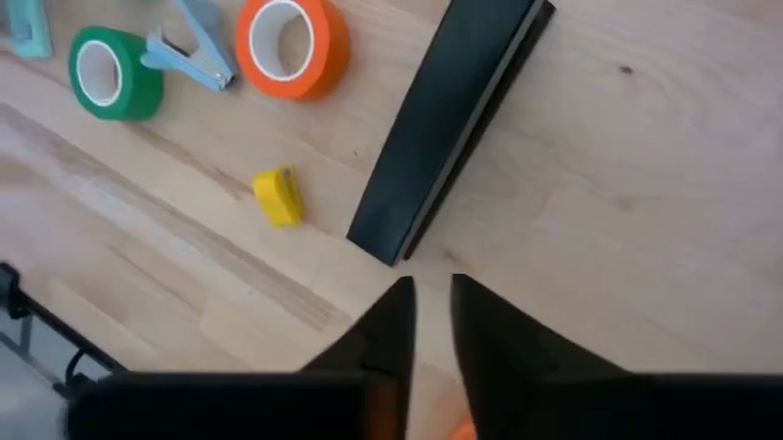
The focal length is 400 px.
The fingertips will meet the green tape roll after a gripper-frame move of 20.2 cm left, 4.8 cm up and 19.2 cm forward.
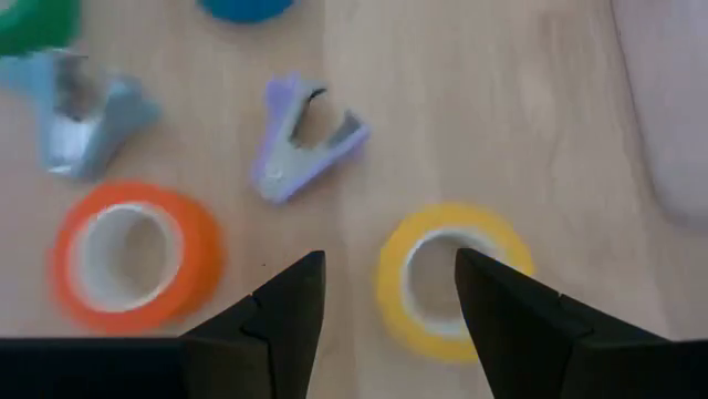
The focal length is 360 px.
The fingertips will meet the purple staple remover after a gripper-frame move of 4.0 cm left, 1.5 cm up and 5.8 cm forward.
